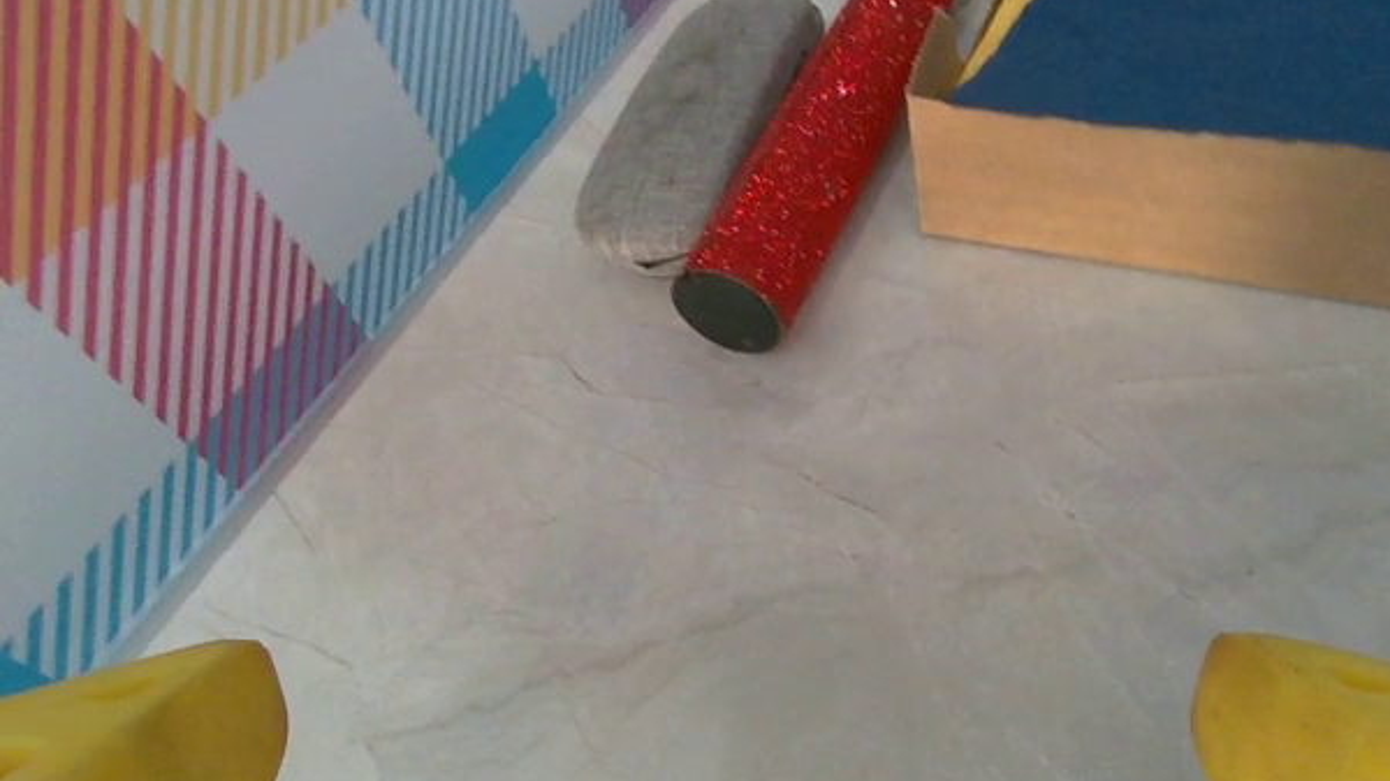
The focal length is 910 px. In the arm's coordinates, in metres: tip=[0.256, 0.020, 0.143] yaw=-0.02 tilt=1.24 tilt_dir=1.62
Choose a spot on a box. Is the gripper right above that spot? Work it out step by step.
Box: at (1159, 193)
Where the gripper would land: below the picture
Offset right in the picture ≈ 0.109 m
Offset up in the picture ≈ 0.170 m
Picture right, in the arm's axes = (cos(yaw), sin(yaw)) = (cos(-0.02), sin(-0.02)) = (1.000, -0.020)
Picture up, in the arm's axes = (-sin(yaw), cos(yaw)) = (0.020, 1.000)
Move = offset right × picture right + offset up × picture up = 0.109 × (1.000, -0.020) + 0.170 × (0.020, 1.000) = (0.112, 0.168) m
Target = tip + move = (0.256, 0.020) + (0.112, 0.168) = (0.368, 0.188) m
Distance to move = √(0.112² + 0.168²) = 0.202 m
Lined up (within 0.02 m)? 0.202 ≥ 0.02, so no
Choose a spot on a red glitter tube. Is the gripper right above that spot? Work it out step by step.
Red glitter tube: at (816, 144)
Where the gripper would land: below the picture
Offset right in the picture ≈ 0.015 m
Offset up in the picture ≈ 0.221 m
Picture right, in the arm's axes = (cos(yaw), sin(yaw)) = (cos(-0.02), sin(-0.02)) = (1.000, -0.020)
Picture up, in the arm's axes = (-sin(yaw), cos(yaw)) = (0.020, 1.000)
Move = offset right × picture right + offset up × picture up = 0.015 × (1.000, -0.020) + 0.221 × (0.020, 1.000) = (0.019, 0.221) m
Target = tip + move = (0.256, 0.020) + (0.019, 0.221) = (0.275, 0.241) m
Distance to move = √(0.019² + 0.221²) = 0.222 m
Lined up (within 0.02 m)? 0.222 ≥ 0.02, so no
